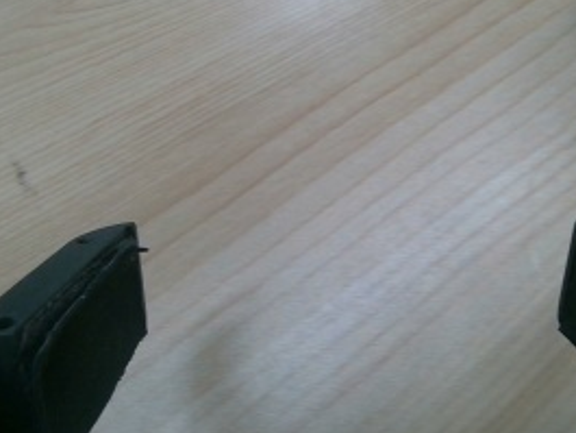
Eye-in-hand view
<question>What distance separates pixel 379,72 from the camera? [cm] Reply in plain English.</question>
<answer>Maybe 16.3cm.</answer>
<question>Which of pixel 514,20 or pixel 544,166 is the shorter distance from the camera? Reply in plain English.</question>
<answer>The closer one is pixel 544,166.</answer>
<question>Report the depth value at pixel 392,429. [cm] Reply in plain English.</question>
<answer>Maybe 11.6cm.</answer>
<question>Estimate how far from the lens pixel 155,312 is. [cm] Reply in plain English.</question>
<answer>Approximately 13.4cm.</answer>
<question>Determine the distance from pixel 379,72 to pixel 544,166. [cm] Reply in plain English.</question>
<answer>It comes to 6.2cm.</answer>
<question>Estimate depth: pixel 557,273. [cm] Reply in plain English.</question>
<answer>It's roughly 12.9cm from the lens.</answer>
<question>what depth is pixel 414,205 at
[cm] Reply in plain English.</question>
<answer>Roughly 14.1cm from the viewpoint.</answer>
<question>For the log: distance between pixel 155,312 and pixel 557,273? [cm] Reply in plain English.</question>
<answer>Roughly 11.3cm in a straight line.</answer>
